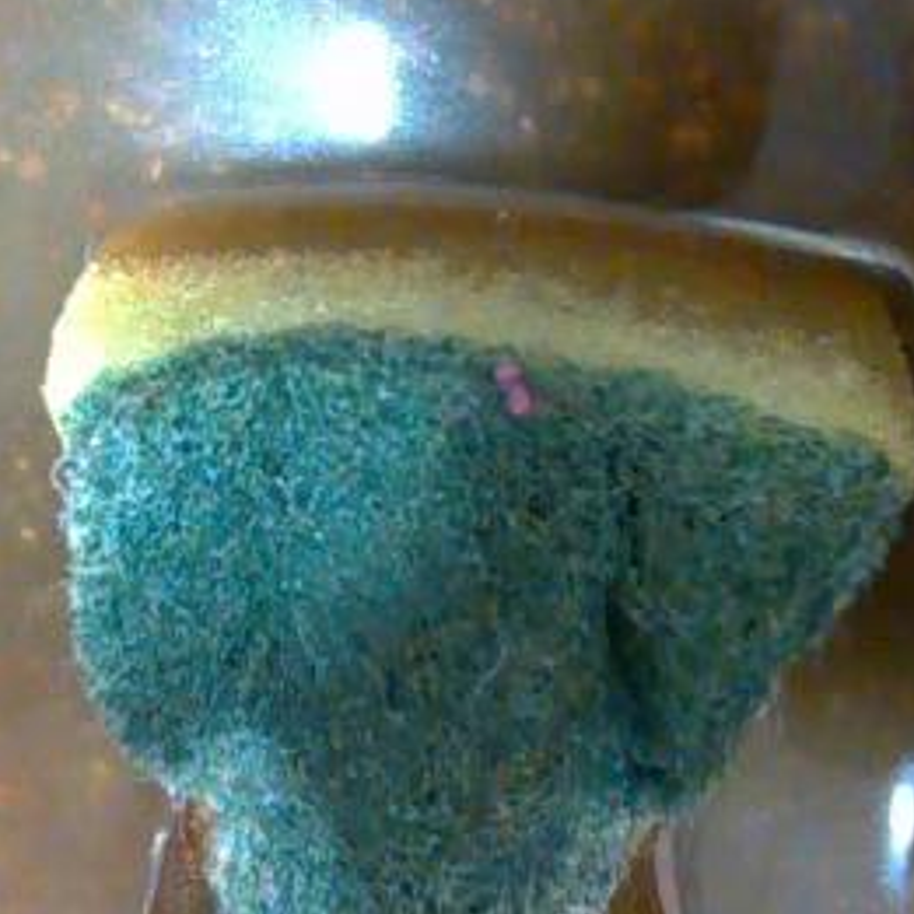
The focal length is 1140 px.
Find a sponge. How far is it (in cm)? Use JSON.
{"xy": [488, 548], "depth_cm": 7.5}
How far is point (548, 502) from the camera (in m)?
0.075
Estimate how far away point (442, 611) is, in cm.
7.7
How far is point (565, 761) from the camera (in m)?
0.080
